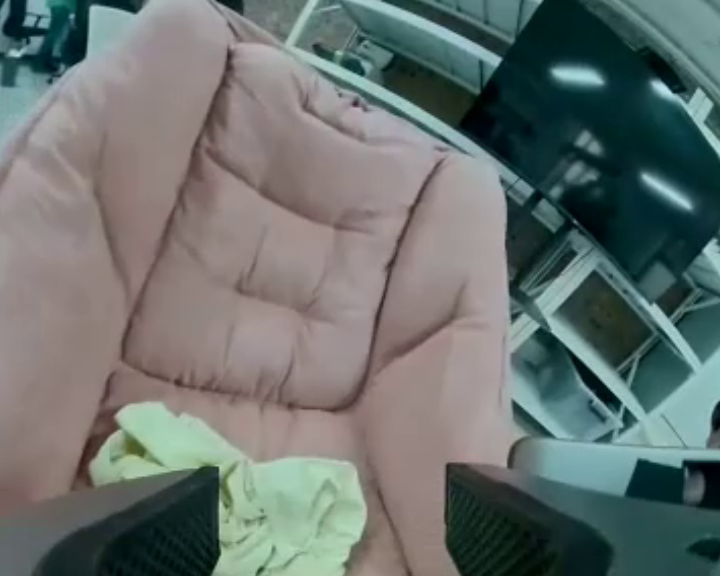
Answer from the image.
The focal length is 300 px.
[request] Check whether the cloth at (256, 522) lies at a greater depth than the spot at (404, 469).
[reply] Nope
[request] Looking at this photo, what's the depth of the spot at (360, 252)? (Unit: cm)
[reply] Maybe 48.1 cm.
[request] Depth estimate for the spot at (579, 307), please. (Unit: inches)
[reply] The spot at (579, 307) sits about 75.8 in away.
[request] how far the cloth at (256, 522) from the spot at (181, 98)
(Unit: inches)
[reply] I get 18.7 in.
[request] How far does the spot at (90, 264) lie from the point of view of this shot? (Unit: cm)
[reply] 22.2 cm.
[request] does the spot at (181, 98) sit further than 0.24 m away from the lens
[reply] Yep
